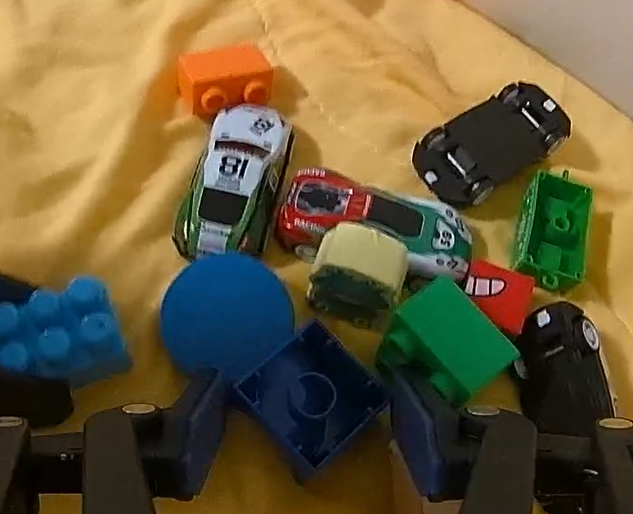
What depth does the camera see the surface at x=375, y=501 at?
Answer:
About 15.5 centimeters from the camera.
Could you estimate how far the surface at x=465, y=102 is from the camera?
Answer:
I'd say 22.6 centimeters.
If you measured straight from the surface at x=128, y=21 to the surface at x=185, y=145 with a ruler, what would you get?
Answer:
Just about 7.3 centimeters.
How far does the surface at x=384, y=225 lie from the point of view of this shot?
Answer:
18.5 centimeters, roughly.
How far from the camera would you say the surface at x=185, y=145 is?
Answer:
The depth is 21.1 centimeters.
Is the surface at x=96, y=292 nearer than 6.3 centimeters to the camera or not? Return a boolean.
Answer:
false
